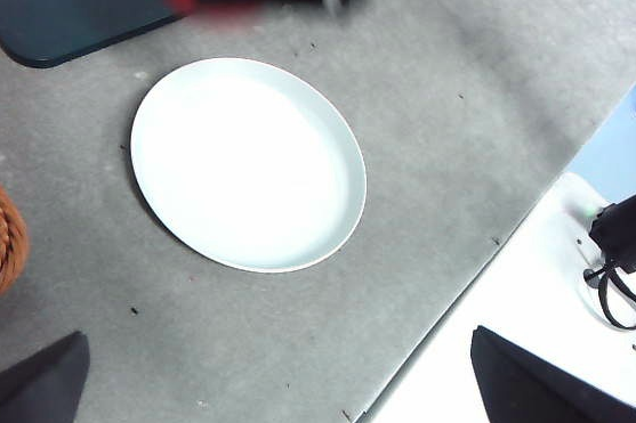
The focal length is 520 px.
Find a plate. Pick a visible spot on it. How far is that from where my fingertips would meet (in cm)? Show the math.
Where the fingertips would meet: at (285, 342), depth ≈ 12.3 cm
Plate: at (249, 163), depth ≈ 41.1 cm
Forward = object depth - fingertip depth = 41.1 - 12.3 = 28.8 cm
Right of the fingertips ≈ -2.6 cm
Down from the fingertips ≈ -7.3 cm
Straight-line distance = sqrt(forward^2 + right^2 + down^2) = sqrt(28.8^2 + (-2.6)^2 + (-7.3)^2) = 29.8 cm
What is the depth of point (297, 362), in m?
0.361
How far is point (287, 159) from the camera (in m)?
0.426
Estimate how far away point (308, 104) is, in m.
0.449
